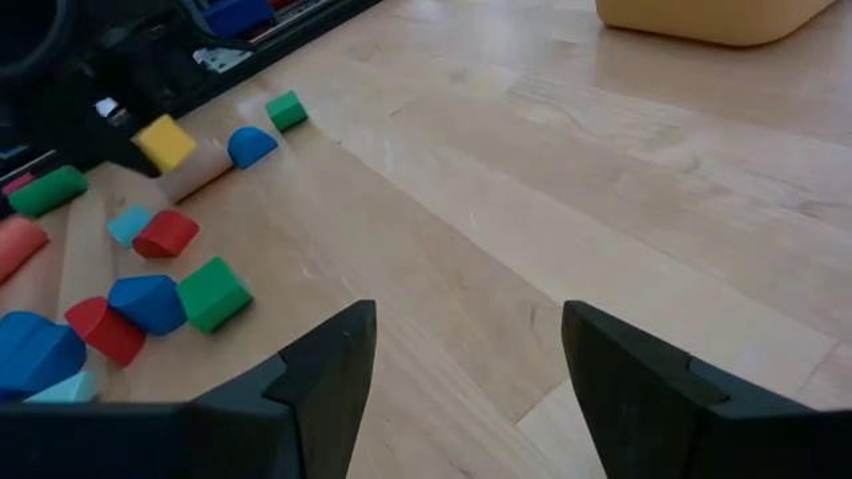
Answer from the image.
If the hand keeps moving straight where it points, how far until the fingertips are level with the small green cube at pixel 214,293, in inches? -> 4.2 in.
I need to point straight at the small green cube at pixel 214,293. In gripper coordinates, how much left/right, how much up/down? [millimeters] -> Left: 123 mm; down: 50 mm.
